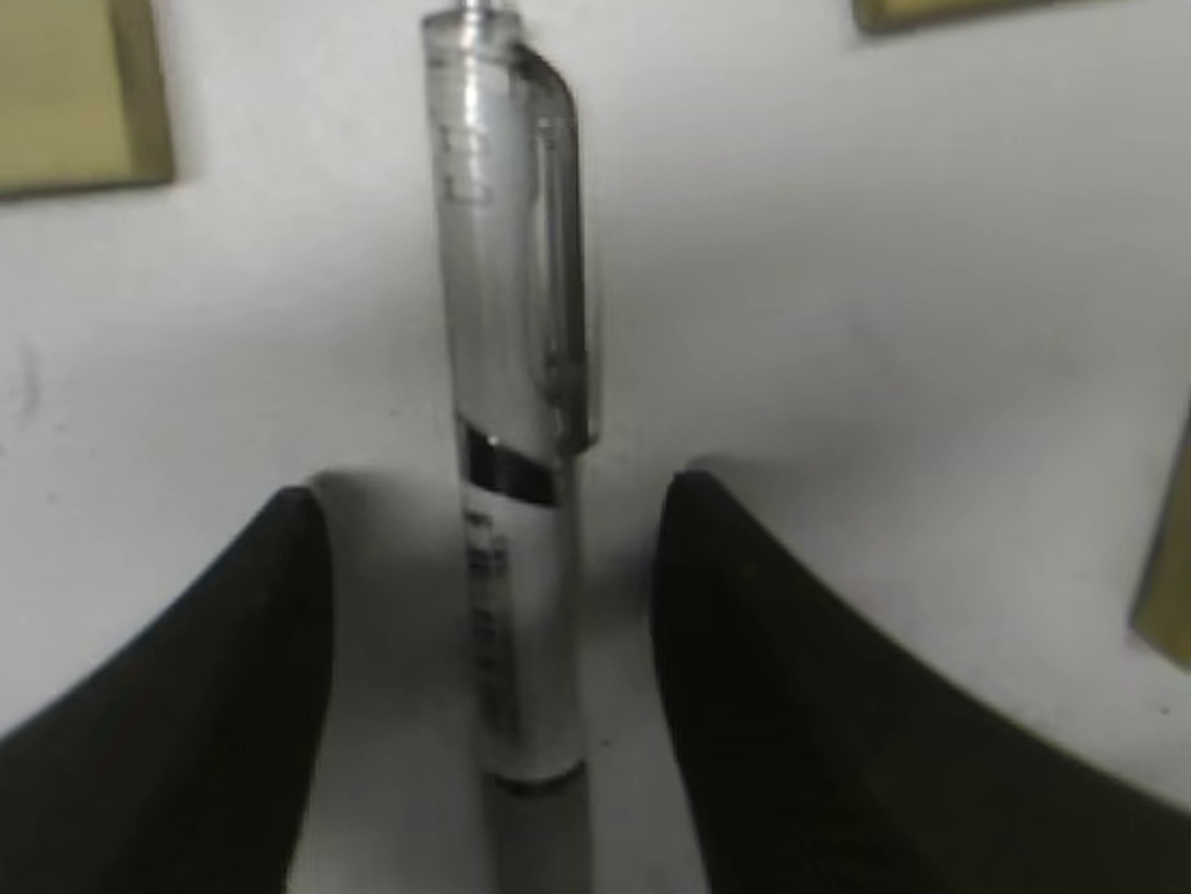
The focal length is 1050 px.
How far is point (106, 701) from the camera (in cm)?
7.7
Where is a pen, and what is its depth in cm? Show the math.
Position in the image: (517, 409)
Opposite edges: (448, 344), (589, 333)
Size in the image = sqrt((589 - 448)**2 + (344 - 333)**2) = 141 px
Physical size ~ 1.5 cm
Depth = focal length * physical size / size in the image = 1050 * 1.5 / 141 = 11.2 cm
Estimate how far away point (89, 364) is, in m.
0.120
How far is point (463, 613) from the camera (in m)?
0.123
